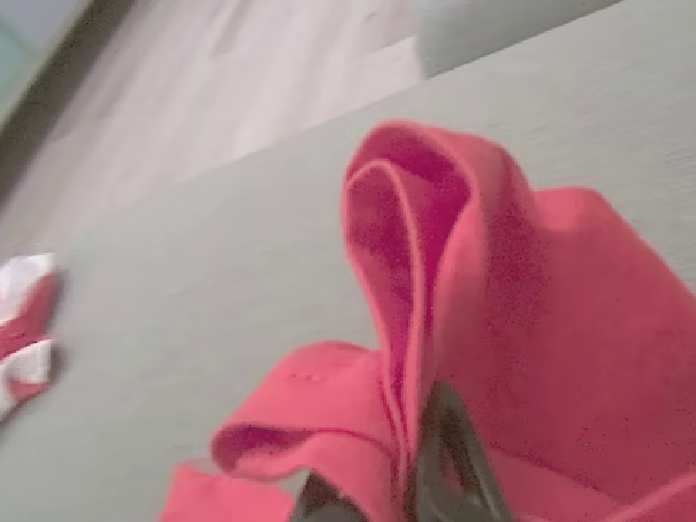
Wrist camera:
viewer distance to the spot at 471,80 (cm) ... 43.9
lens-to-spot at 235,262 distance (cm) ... 45.3
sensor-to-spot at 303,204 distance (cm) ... 44.8
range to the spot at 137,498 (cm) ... 36.3
